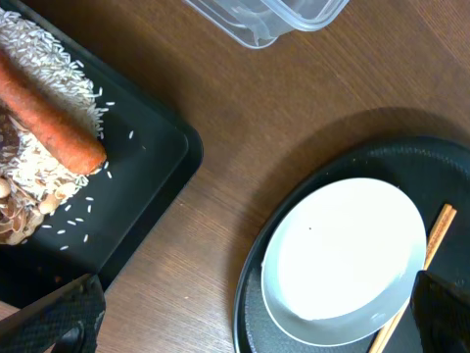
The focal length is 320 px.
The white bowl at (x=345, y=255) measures 19.0 cm across.
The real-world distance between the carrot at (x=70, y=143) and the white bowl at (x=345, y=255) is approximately 27.7 cm.
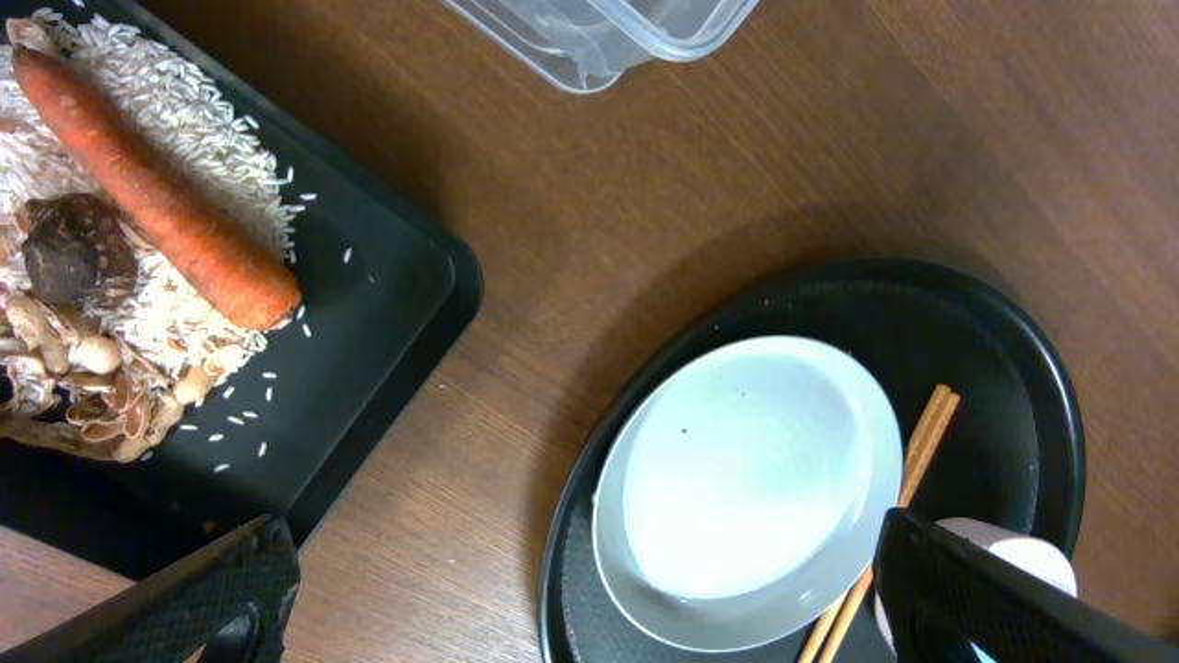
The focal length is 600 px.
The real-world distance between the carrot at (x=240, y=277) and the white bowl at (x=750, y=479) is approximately 27.5 cm.
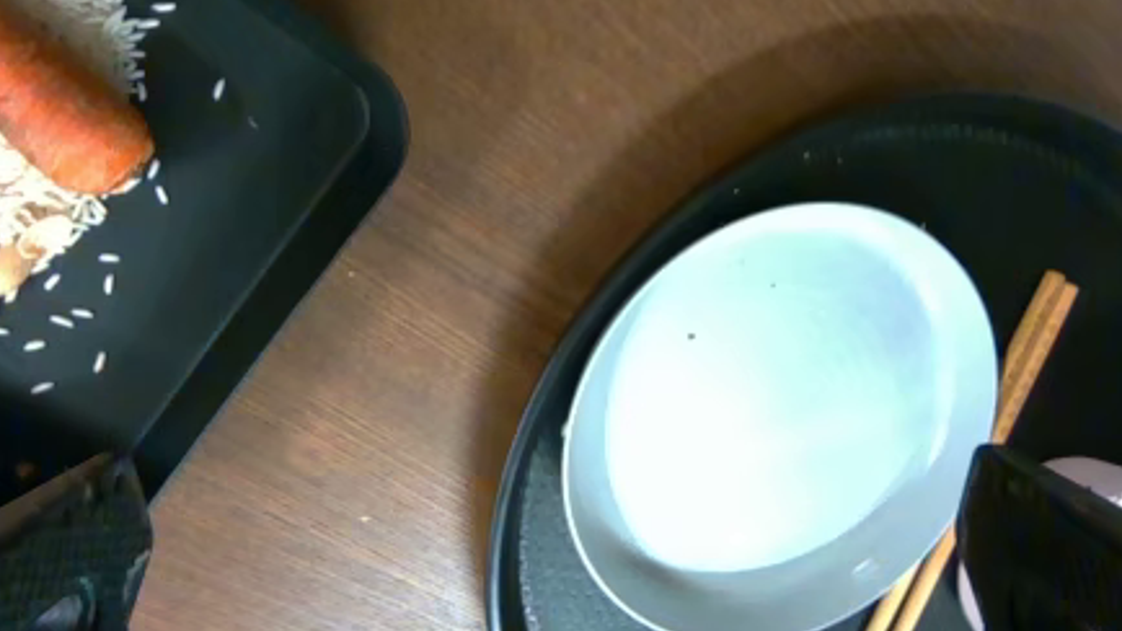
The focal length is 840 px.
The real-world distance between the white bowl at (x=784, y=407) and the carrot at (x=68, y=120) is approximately 27.6 cm.
